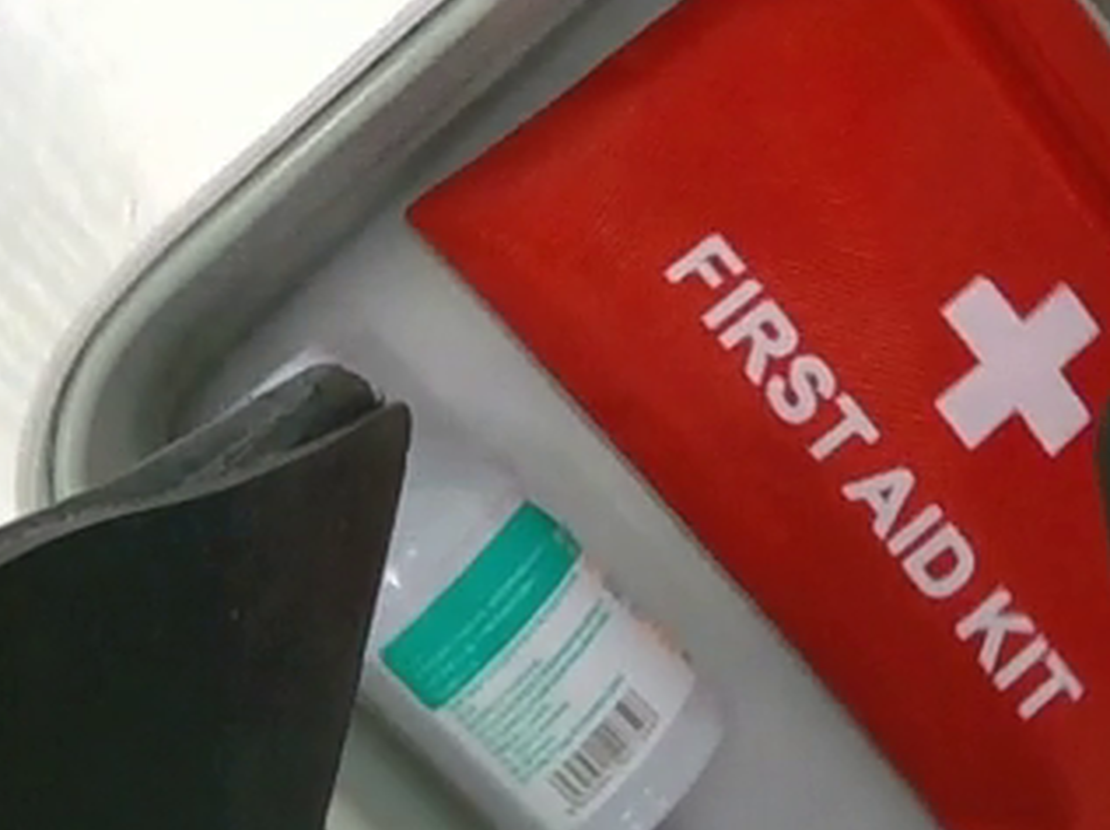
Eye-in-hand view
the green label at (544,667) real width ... 0.044 metres
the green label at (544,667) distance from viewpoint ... 0.254 metres
